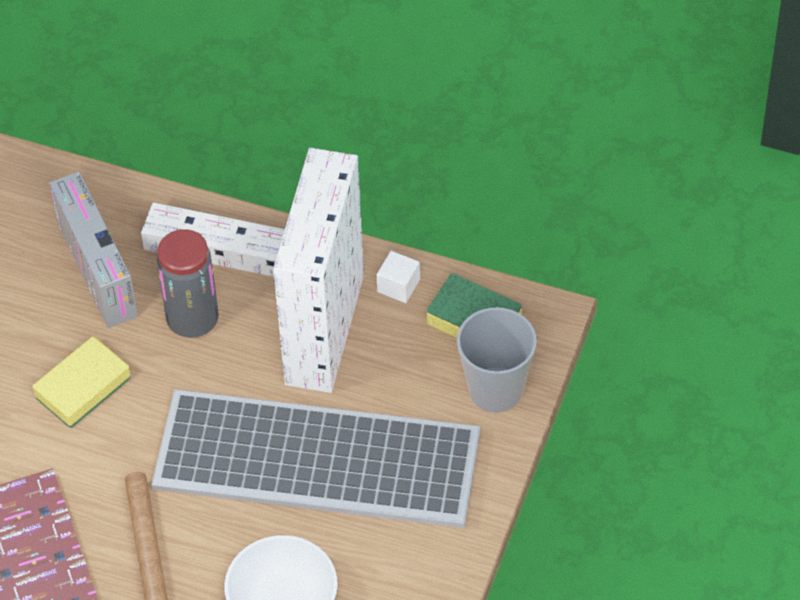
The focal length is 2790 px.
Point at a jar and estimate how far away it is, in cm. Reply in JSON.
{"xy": [187, 283], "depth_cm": 319.4}
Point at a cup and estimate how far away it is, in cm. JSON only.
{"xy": [496, 357], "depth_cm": 324.3}
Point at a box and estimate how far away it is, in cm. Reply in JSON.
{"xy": [219, 236], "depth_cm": 333.1}
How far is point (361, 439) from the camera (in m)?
3.189
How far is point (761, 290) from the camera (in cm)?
427.2
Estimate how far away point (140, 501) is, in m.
3.138
